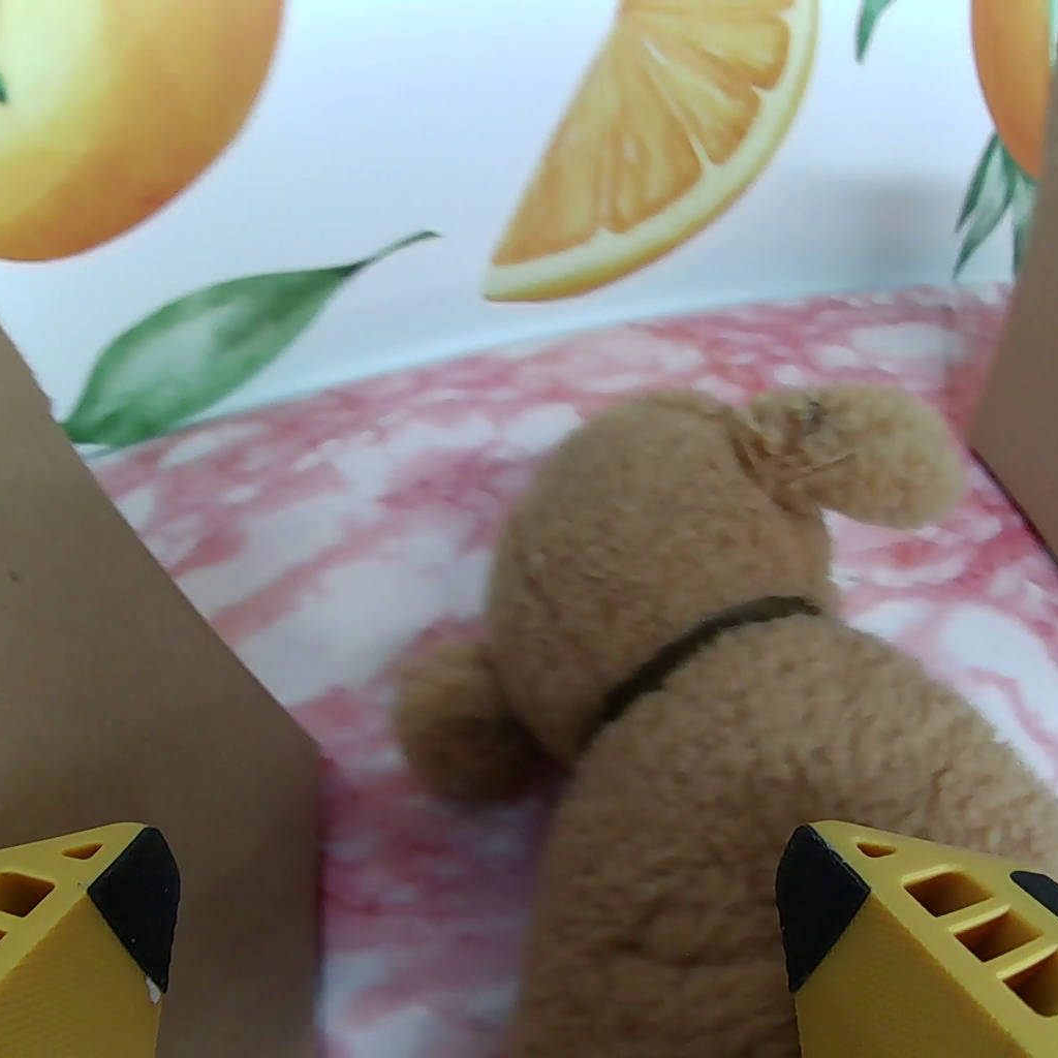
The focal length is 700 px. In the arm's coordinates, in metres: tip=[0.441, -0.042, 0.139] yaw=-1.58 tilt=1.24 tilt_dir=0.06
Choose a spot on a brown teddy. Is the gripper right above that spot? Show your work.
Brown teddy: at (668, 648)
Spot straight below the gripper: (527, 963)
Offset right in the picture ≈ 0.046 m
Offset up in the picture ≈ 0.055 m
Picture right, in the arm's axes = (cos(yaw), sin(yaw)) = (cos(-1.58), sin(-1.58)) = (-0.009, -1.000)
Picture up, in the arm's axes = (-sin(yaw), cos(yaw)) = (1.000, -0.009)
Move = offset right × picture right + offset up × picture up = 0.046 × (-0.009, -1.000) + 0.055 × (1.000, -0.009) = (0.055, -0.046) m
New position = tip + move = (0.441, -0.042) + (0.055, -0.046) = (0.496, -0.088) m
Length of the move = √(0.055² + (-0.046)²) = 0.072 m
Lined up (within 0.02 m)? 0.072 ≥ 0.02, so no
